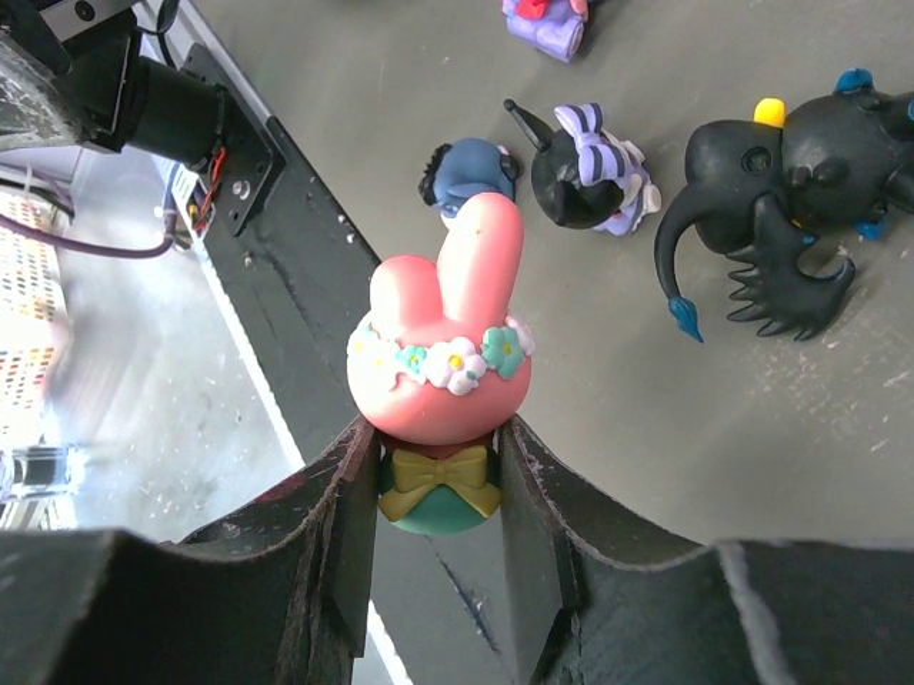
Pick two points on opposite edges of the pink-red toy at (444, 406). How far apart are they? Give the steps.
True size ≈ 6.4 cm
Edges: (432, 263), (455, 530)
Size in the image = √((455 − 432)² + (530 − 263)²) = 268 px
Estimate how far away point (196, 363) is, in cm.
43.0
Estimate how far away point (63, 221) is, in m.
0.69
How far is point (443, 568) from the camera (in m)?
0.26
